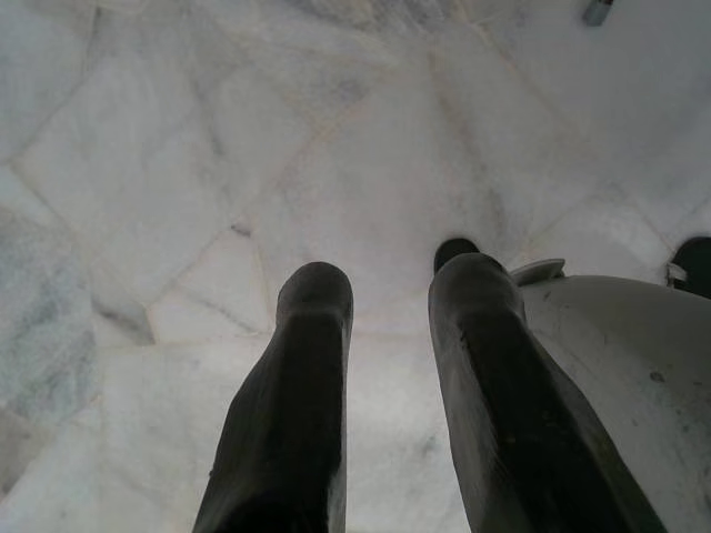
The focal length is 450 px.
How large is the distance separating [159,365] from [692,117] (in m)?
0.759

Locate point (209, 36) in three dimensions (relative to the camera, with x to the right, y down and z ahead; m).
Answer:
(-0.196, -0.300, 0.587)

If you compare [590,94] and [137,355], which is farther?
[137,355]

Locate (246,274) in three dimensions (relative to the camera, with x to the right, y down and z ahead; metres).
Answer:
(-0.154, 0.013, 0.615)

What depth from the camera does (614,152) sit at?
21.52 inches

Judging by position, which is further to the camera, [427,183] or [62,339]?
[62,339]

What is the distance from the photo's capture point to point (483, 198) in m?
0.570

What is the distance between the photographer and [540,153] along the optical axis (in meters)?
0.557

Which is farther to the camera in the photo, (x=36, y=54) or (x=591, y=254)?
(x=36, y=54)

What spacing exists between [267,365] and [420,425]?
23.08 inches

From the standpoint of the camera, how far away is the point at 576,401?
0.064 metres

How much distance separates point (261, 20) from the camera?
0.577 metres

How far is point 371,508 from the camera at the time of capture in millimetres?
633

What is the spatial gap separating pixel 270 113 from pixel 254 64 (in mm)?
66

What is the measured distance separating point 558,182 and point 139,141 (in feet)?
1.809

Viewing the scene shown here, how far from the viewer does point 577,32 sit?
537 millimetres

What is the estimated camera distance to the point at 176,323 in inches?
24.99

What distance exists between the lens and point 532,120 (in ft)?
1.816

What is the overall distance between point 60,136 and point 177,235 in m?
0.217

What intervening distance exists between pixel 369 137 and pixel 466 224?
0.545ft

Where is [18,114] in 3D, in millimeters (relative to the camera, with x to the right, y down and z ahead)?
(-479, -212, 633)
